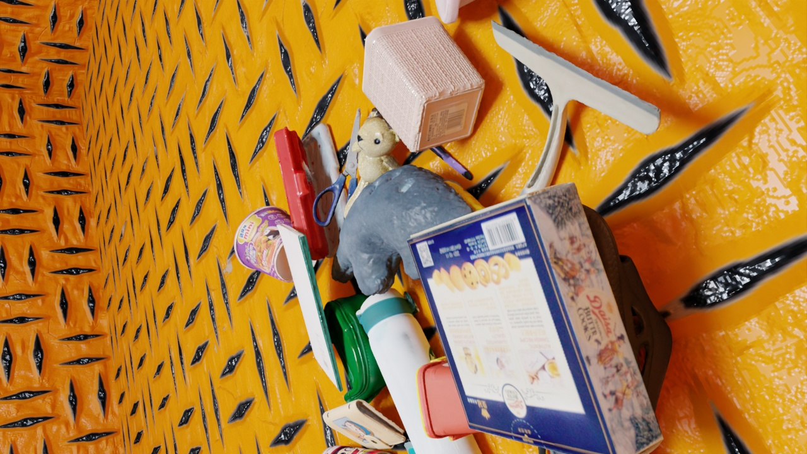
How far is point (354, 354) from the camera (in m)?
0.733
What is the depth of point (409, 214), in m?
0.606
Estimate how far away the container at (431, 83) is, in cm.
61.3
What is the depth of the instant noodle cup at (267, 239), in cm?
91.4
